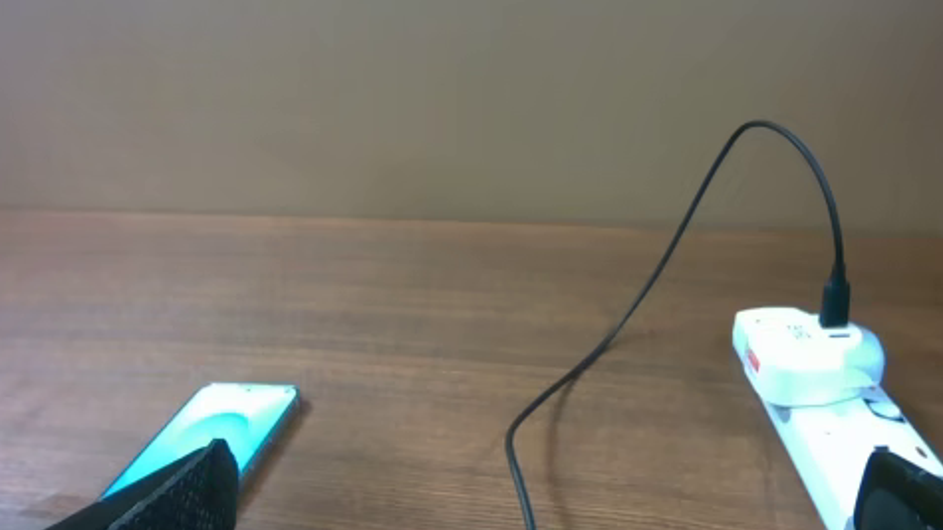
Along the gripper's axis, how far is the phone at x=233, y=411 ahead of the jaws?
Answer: Still 9.3 in.
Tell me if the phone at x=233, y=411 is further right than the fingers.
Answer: nope
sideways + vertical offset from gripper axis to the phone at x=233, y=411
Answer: The gripper should go 7.5 in to the left and 7.1 in down.
